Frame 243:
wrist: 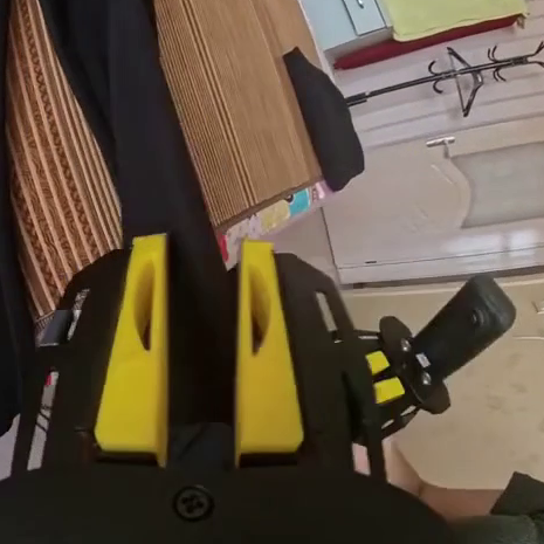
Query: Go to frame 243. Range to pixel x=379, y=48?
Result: ~188 centimeters
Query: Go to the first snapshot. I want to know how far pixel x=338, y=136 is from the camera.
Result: ~89 centimeters
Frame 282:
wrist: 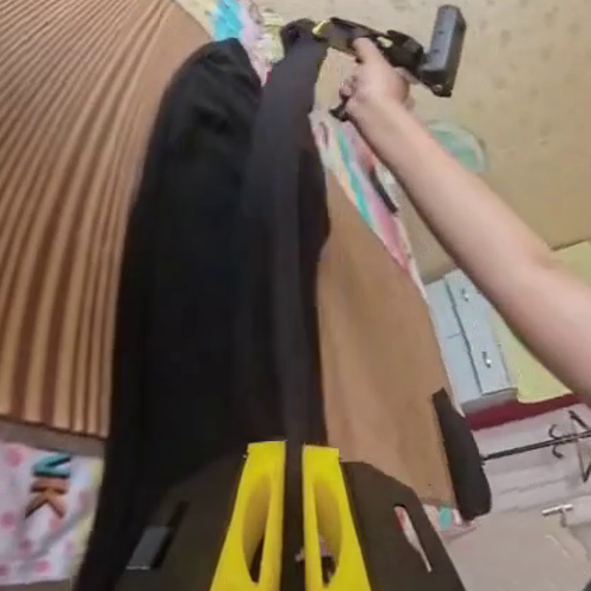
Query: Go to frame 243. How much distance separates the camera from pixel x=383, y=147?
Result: ~240 centimeters
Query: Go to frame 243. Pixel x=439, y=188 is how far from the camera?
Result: ~234 centimeters
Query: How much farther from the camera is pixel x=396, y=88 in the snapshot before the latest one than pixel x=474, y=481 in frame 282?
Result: 102 centimeters
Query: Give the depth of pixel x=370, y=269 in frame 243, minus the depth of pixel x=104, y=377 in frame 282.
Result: 262 centimeters
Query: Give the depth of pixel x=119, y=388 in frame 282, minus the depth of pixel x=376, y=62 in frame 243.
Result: -185 centimeters
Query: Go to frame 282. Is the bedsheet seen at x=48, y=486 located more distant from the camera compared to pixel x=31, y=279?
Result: no
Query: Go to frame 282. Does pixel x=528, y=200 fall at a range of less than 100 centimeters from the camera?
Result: no
